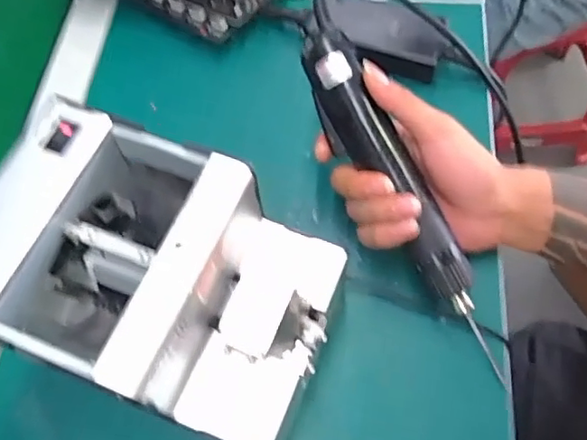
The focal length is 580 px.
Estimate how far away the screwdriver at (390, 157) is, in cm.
38.9
